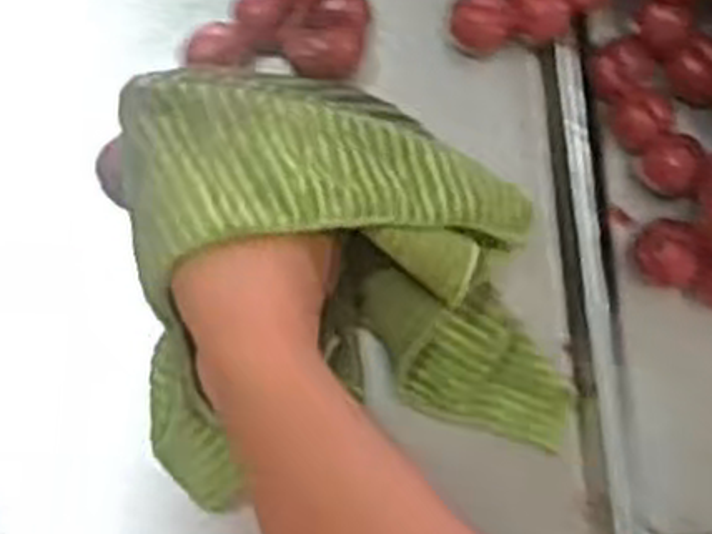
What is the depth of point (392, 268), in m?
0.564
